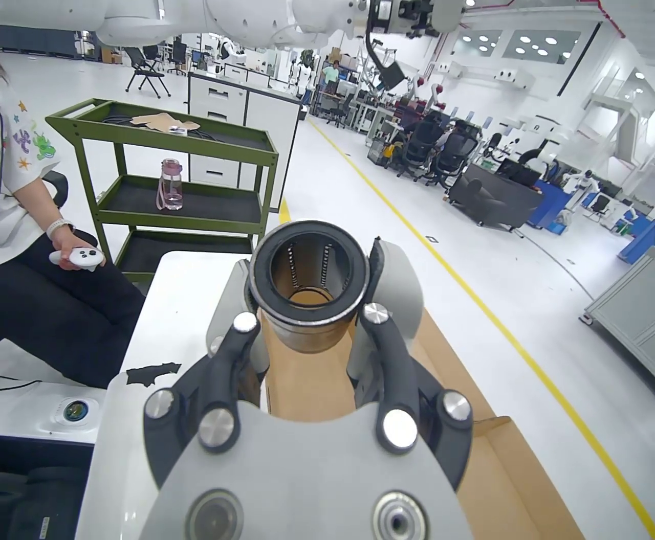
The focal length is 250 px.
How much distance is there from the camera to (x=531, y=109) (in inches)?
173.61

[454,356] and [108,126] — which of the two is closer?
[454,356]

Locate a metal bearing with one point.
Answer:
[309,287]

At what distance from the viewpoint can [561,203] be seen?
315.5 centimetres

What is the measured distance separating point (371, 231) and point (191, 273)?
1780mm

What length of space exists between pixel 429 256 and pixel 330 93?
4589 mm

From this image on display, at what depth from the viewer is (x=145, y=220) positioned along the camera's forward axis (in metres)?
0.92

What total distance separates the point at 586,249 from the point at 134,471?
16.735 ft

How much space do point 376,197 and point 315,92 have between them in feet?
11.75

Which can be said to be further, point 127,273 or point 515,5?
point 515,5

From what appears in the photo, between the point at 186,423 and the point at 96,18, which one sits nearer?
the point at 186,423

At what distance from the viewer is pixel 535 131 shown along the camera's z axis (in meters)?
2.62

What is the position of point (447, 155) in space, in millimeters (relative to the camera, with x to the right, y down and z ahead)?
(1936, -1573, 3664)

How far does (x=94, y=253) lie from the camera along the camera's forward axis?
0.60m

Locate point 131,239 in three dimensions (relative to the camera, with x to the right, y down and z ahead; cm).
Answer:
(-94.7, -9.5, 120.1)

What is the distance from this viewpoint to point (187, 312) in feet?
1.68

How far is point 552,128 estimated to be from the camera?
246.3 cm

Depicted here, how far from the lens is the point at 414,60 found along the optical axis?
533.2 centimetres
